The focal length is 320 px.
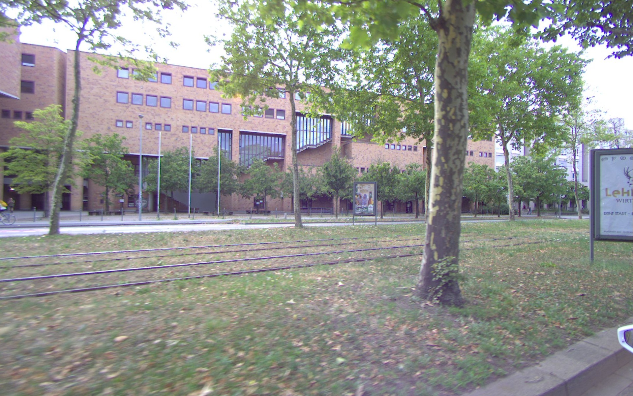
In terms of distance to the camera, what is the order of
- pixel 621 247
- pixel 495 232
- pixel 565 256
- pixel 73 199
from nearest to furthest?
pixel 565 256 → pixel 621 247 → pixel 495 232 → pixel 73 199

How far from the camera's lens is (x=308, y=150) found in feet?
188

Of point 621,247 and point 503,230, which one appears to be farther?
point 503,230

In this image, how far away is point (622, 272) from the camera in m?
6.25

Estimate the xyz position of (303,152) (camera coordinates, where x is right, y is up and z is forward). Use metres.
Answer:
(-2.70, 8.08, 57.05)

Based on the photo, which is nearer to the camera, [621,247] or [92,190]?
[621,247]

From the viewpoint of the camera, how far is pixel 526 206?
62583 millimetres

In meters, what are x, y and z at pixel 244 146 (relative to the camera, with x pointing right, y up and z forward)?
(-12.39, 8.67, 53.82)

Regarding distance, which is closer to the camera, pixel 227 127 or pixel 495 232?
pixel 495 232

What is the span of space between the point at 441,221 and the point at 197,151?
4852cm

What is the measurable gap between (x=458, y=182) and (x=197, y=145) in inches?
1916

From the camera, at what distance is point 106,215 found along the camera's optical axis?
2877cm

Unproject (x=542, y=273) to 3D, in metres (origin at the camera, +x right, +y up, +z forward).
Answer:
(4.02, -1.26, 5.84)

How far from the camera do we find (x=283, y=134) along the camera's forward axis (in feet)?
174

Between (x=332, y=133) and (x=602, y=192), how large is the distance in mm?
49595

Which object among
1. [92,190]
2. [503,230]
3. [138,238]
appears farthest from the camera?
[92,190]

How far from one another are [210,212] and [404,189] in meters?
22.7

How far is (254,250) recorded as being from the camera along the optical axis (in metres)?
9.40

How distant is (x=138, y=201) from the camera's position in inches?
1616

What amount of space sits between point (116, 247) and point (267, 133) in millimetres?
47110

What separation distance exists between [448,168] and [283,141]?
50238mm

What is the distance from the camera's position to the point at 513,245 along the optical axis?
1046 centimetres

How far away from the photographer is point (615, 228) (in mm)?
7120
